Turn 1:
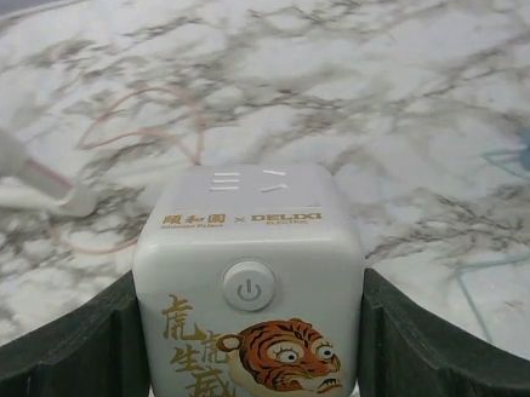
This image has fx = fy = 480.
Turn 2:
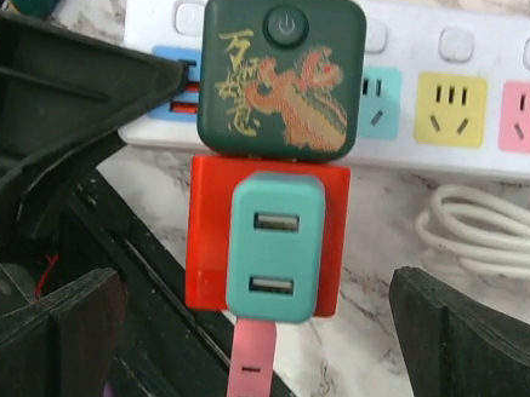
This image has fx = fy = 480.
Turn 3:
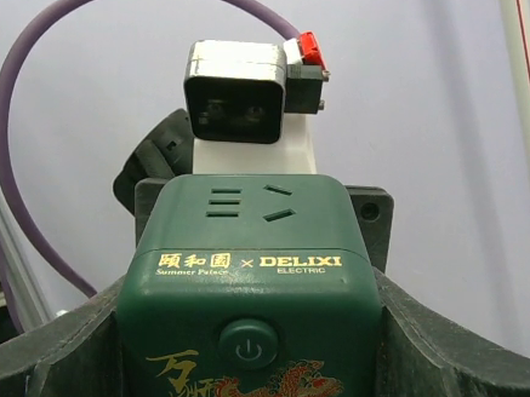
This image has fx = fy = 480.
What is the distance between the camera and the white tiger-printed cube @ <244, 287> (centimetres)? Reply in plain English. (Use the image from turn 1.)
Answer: Looks like 11.3 cm.
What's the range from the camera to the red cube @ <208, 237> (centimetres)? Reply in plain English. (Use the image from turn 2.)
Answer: 17.5 cm.
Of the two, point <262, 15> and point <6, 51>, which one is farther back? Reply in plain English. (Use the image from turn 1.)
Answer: The more distant is point <6, 51>.
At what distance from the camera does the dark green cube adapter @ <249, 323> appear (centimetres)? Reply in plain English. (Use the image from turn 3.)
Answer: About 9.4 cm.
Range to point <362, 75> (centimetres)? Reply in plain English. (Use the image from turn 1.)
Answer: It's 50.2 cm away.
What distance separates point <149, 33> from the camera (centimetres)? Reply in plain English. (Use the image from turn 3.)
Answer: About 58.2 cm from the camera.
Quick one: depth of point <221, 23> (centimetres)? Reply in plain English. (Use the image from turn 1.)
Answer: The depth is 57.3 cm.
